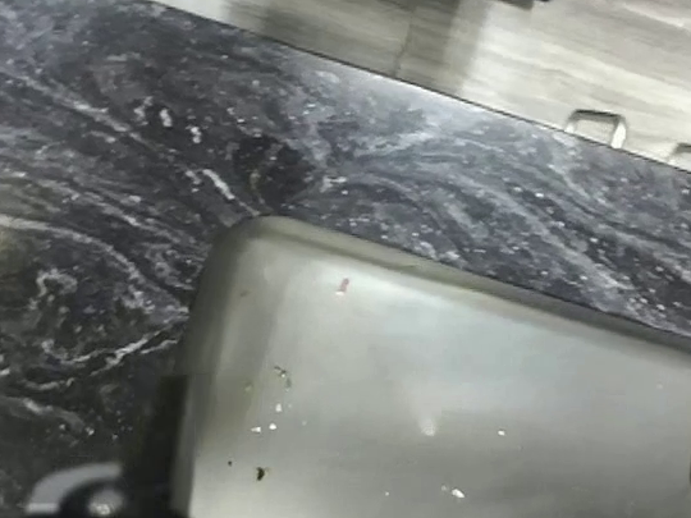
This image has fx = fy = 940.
1. Depth reading at the point at (576, 330)?
A: 66.6 centimetres B: 122.2 centimetres
A
2. Depth reading at the steel sink at (589, 353)?
A: 42.6 centimetres B: 67.1 centimetres
B
3. Depth reading at the point at (527, 183)?
A: 77.2 centimetres B: 181.0 centimetres C: 118.2 centimetres D: 50.4 centimetres
D
4. Depth reading at the point at (595, 59)?
A: 284.0 centimetres B: 130.5 centimetres
B
5. Depth reading at the point at (270, 392)?
A: 137.6 centimetres B: 67.3 centimetres
B
